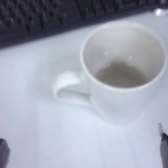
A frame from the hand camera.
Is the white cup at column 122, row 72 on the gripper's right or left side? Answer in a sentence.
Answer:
In this image, the white cup at column 122, row 72 sits on the gripper's right.
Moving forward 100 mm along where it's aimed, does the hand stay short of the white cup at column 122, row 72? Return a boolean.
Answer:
True
